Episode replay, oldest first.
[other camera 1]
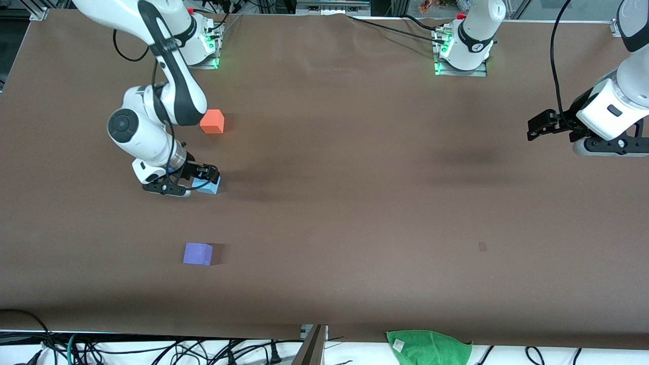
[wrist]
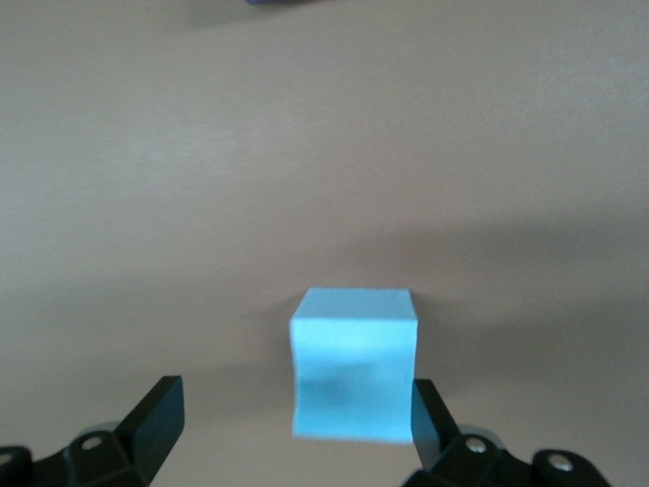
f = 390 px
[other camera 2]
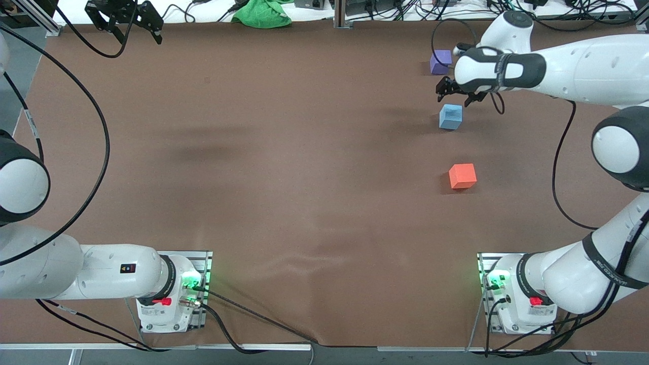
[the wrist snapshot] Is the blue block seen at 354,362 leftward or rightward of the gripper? right
